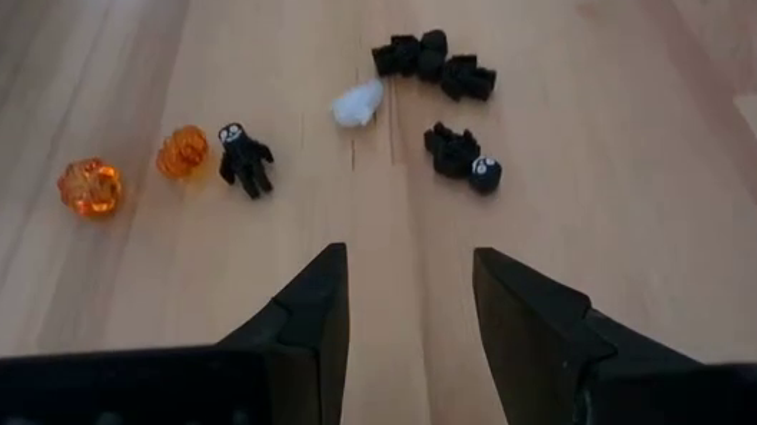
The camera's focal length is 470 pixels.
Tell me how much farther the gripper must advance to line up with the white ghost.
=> 9.6 centimeters.
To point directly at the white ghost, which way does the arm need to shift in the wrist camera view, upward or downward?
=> Up.
